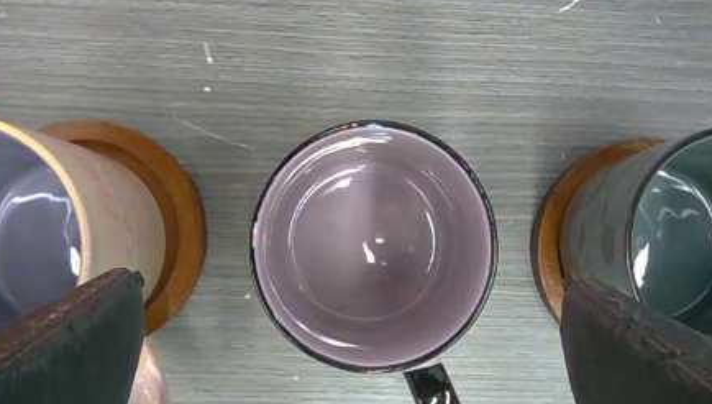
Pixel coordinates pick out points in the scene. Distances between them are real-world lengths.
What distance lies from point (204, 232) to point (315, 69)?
0.095 m

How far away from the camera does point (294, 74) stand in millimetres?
347

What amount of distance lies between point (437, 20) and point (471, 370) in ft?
0.566

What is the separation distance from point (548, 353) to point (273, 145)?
0.554ft

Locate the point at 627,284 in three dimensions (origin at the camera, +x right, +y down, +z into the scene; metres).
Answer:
(0.102, 0.031, 0.266)

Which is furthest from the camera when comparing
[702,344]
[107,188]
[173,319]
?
[173,319]

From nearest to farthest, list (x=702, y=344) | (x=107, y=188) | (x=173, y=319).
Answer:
(x=702, y=344)
(x=107, y=188)
(x=173, y=319)

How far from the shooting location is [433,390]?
0.264m

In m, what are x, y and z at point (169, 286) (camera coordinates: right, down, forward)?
(-0.086, 0.039, 0.328)

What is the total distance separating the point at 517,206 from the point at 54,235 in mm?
221

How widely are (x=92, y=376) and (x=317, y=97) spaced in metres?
0.240

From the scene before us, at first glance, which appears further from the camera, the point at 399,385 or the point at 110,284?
the point at 399,385

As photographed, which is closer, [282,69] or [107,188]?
[107,188]

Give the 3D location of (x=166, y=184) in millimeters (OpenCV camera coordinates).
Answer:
(-87, -8, 327)

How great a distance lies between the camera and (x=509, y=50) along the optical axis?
35.2cm

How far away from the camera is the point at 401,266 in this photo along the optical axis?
0.341m

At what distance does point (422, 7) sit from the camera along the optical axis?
351mm

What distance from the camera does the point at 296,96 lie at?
1.135 feet

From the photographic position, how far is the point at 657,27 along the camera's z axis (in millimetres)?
356

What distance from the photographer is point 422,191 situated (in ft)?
1.124

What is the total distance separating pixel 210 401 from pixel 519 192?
0.180 meters

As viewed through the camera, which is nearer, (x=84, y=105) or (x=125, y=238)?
(x=125, y=238)

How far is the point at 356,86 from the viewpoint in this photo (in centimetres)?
34.8
